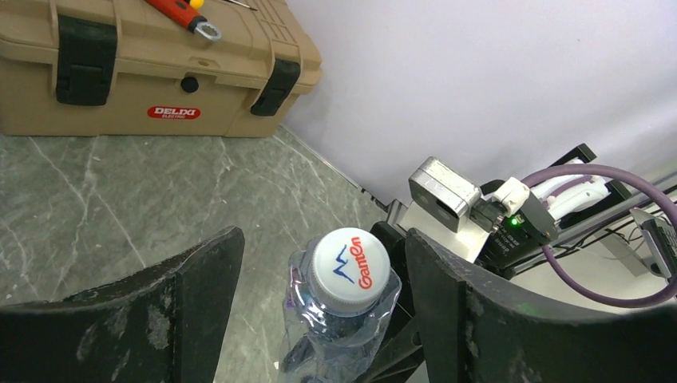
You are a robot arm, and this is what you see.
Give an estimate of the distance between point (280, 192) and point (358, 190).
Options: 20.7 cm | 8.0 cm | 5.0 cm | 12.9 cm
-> 20.7 cm
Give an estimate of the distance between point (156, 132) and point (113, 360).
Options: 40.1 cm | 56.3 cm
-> 56.3 cm
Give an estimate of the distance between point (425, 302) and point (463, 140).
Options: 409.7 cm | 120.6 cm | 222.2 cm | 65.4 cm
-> 65.4 cm
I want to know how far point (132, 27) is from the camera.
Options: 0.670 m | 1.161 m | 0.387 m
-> 0.387 m
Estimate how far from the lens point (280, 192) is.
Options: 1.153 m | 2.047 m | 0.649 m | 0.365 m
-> 0.649 m
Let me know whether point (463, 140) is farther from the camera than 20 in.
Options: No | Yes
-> Yes
